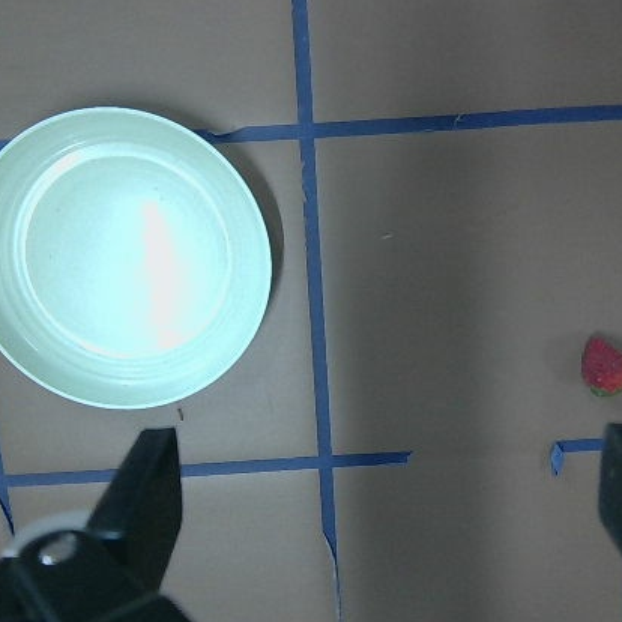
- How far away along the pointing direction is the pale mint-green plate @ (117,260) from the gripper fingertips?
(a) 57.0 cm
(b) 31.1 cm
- b
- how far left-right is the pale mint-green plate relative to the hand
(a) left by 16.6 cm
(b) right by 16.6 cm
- a
